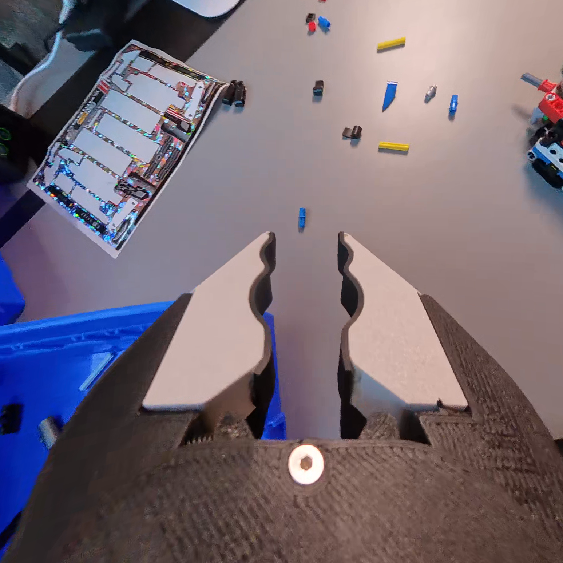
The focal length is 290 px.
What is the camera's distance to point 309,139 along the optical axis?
0.246 metres

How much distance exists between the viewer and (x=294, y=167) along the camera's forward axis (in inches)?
9.73

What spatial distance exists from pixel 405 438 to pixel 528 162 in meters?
0.226

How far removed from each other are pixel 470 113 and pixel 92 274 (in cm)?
35.8

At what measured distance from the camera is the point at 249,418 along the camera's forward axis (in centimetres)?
16.8

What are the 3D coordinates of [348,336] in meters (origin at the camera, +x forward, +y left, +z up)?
(0.080, -0.019, -0.015)

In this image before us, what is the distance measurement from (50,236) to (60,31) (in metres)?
0.224

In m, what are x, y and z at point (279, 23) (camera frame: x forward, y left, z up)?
(0.275, 0.000, 0.254)

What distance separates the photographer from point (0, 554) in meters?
0.275

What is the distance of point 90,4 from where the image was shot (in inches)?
12.64

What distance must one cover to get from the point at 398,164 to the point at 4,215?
415 millimetres

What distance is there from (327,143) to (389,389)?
22.6 cm

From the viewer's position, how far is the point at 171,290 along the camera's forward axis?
0.267 m

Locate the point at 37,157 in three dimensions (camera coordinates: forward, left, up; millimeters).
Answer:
(351, 271, 141)

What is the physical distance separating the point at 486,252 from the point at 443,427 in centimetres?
17.8

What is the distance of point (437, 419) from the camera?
0.197 ft

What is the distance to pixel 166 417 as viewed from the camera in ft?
0.215

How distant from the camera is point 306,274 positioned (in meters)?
0.230
